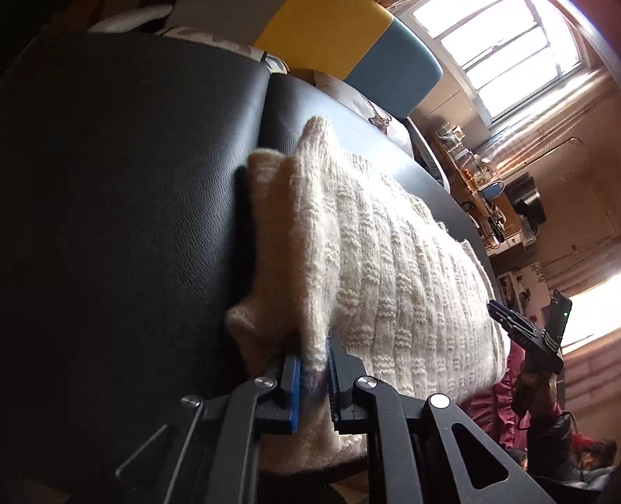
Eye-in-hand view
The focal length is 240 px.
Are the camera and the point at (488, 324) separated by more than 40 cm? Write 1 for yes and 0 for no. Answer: 0
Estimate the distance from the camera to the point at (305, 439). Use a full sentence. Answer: The estimated depth of the point at (305, 439) from the camera is 9.3 cm.
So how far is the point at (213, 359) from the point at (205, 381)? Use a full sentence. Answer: The vector from the point at (213, 359) to the point at (205, 381) has a length of 1.3 cm.
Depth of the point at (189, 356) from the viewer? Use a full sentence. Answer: The camera sees the point at (189, 356) at a depth of 10.0 cm.
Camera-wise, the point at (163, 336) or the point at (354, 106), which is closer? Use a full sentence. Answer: From the camera's viewpoint, the closer of the point at (163, 336) and the point at (354, 106) is the point at (163, 336).
